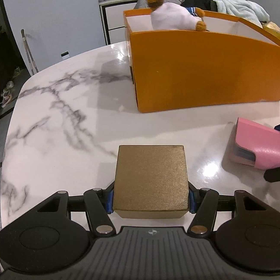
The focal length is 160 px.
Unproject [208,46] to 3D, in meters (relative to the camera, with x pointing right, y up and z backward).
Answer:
(0.066, 0.094, -0.129)

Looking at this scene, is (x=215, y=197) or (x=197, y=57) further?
(x=197, y=57)

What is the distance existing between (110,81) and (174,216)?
226 millimetres

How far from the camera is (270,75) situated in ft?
0.529

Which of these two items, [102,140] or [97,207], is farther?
[102,140]

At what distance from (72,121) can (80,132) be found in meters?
0.029

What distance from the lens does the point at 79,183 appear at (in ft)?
0.515

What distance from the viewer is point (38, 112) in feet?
0.772

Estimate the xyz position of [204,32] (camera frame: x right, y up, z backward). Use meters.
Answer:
(0.058, 0.101, -0.117)

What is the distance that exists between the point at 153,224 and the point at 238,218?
0.084 meters

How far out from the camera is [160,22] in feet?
0.408

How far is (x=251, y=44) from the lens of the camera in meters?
0.124

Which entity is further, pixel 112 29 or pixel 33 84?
pixel 112 29

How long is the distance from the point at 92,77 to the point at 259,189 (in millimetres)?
310

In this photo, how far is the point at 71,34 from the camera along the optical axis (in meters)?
1.148

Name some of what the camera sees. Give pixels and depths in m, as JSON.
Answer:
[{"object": "brown box", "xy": [151, 179], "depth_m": 0.115}, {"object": "tabletop", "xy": [66, 129], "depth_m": 0.204}]

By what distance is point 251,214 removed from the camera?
5.8 centimetres

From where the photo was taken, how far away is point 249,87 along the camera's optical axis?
178 mm
